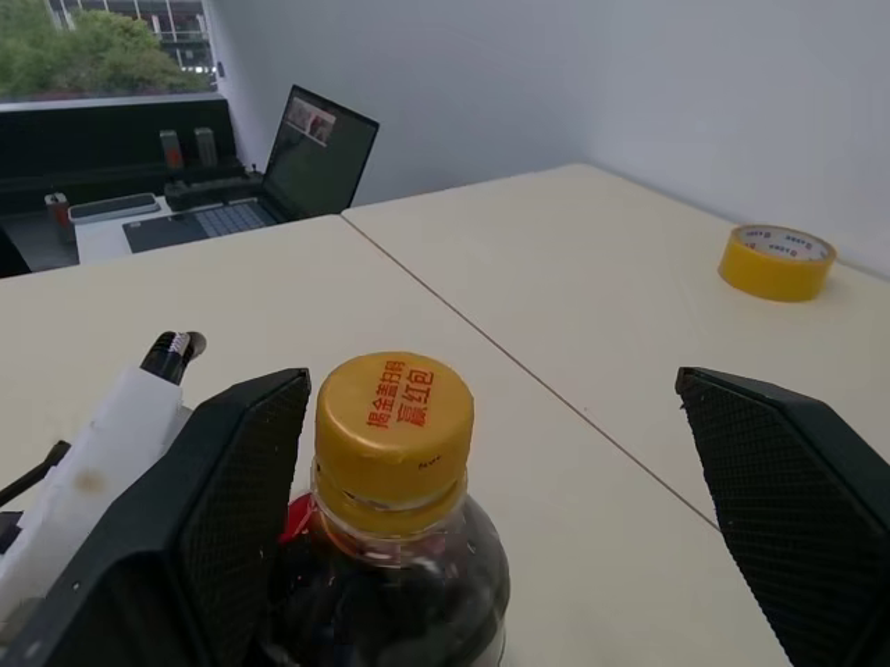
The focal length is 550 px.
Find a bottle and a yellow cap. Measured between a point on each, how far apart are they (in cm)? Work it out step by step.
Bottle: pixel (391, 577), depth ≈ 10.7 cm
Yellow cap: pixel (394, 417), depth ≈ 9.5 cm
Offset in the image plane ≈ 3.3 cm
Depth offset = 10.7 - 9.5 = 1.2 cm
Total distance = √(offset in the image plane² + depth offset²) = √(3.3² + 1.2²) = 3.5 cm
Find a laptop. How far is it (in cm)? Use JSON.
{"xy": [323, 146], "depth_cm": 94.6}
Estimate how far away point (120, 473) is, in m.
0.10
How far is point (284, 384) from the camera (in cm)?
8.7
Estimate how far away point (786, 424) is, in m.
0.07
